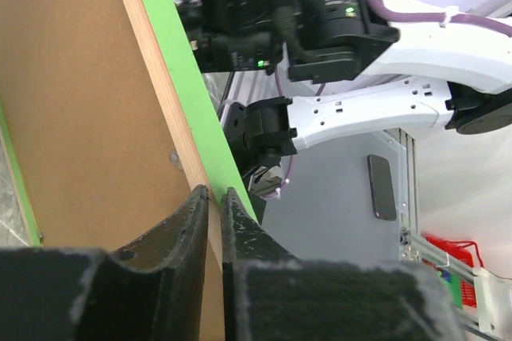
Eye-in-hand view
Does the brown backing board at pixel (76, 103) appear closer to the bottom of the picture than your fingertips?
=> No
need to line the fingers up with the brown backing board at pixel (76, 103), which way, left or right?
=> Left
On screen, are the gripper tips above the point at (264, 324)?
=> Yes
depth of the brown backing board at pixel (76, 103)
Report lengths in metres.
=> 0.238 meters
